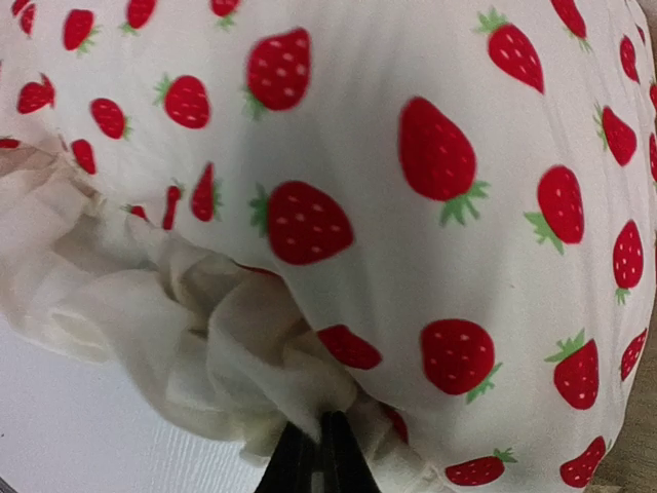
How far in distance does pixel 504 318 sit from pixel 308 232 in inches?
1.89

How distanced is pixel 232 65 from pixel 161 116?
3.2 centimetres

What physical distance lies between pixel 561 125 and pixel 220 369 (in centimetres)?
10.8

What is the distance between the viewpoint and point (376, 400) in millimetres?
92

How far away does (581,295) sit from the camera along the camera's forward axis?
0.223 ft

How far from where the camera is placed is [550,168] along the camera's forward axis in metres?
0.063

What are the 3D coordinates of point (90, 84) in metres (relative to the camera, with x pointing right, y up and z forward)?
(-0.079, 0.056, 0.095)

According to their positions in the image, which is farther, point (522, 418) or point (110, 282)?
point (110, 282)

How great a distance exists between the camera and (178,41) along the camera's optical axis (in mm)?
78

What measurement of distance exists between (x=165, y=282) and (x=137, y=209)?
3.2cm

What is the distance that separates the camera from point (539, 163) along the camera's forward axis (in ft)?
0.206

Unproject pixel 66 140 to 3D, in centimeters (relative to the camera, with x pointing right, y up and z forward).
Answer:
(-10.5, 4.4, 11.4)

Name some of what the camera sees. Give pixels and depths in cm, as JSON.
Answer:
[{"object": "strawberry cloth", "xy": [462, 205], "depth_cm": 6.6}, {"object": "ruffle", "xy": [257, 359], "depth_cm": 8.8}]

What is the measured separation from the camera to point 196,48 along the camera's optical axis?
0.077 metres

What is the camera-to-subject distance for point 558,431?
0.074 metres

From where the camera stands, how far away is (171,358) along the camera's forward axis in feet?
0.362

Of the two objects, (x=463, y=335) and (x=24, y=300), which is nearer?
(x=463, y=335)

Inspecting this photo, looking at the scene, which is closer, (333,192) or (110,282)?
(333,192)
